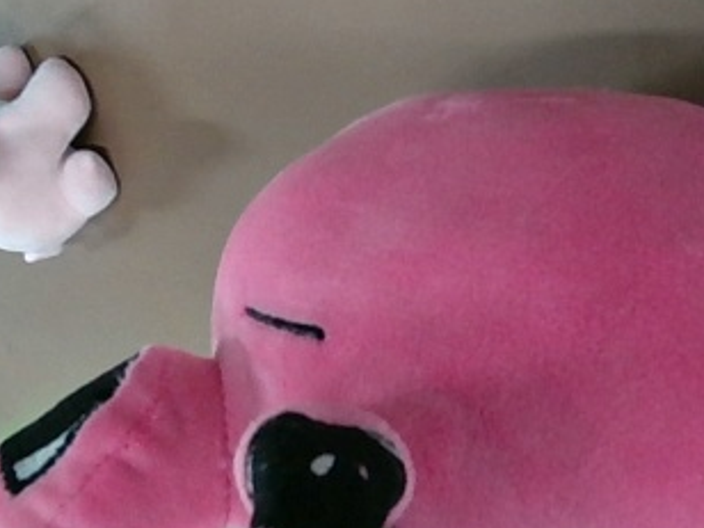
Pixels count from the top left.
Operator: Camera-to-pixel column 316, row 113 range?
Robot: About 40.2 cm
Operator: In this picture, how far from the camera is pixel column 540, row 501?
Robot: About 16.2 cm
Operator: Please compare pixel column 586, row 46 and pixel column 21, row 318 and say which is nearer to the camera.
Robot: Pixel column 586, row 46
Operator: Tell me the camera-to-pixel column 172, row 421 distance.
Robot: About 18.0 cm
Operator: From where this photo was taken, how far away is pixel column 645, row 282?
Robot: About 17.4 cm
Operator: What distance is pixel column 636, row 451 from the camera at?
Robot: About 16.2 cm
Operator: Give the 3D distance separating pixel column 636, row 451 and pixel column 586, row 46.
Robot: About 17.9 cm
